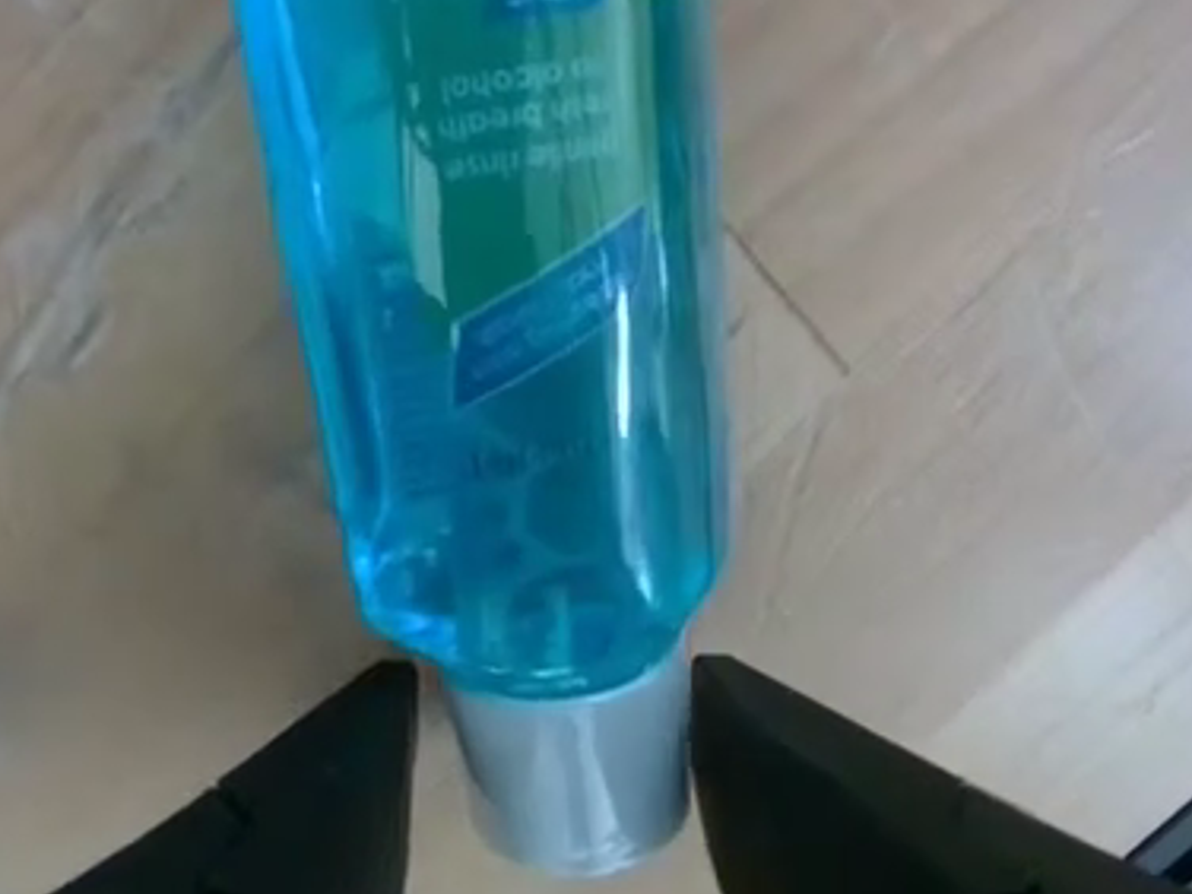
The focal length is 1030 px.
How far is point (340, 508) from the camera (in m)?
0.082
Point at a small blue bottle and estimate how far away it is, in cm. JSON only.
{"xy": [486, 280], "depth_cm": 7.1}
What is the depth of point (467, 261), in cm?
7.1
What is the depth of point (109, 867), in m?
0.064
